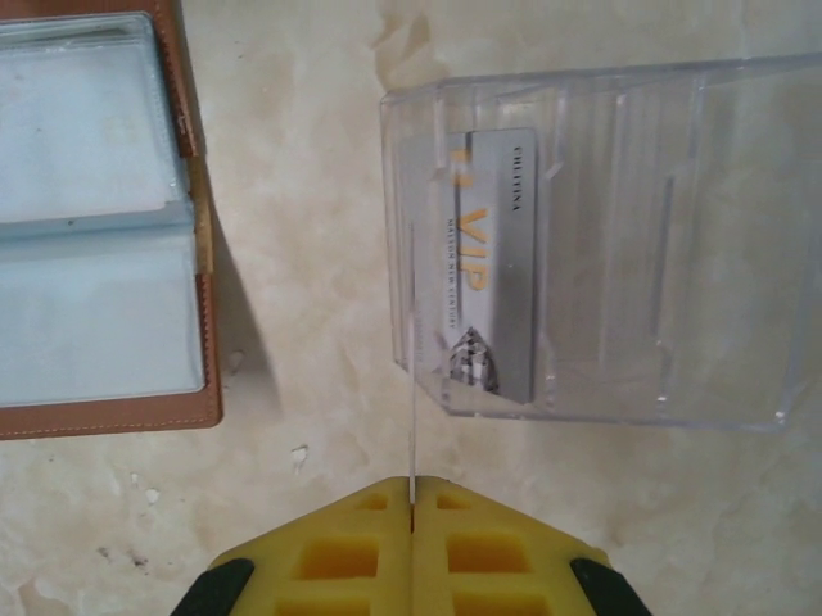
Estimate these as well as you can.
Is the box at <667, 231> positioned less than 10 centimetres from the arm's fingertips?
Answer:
no
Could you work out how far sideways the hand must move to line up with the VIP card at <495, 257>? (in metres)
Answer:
right by 0.026
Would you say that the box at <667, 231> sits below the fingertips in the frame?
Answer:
no
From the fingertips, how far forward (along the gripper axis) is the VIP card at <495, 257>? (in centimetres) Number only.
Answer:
8.2
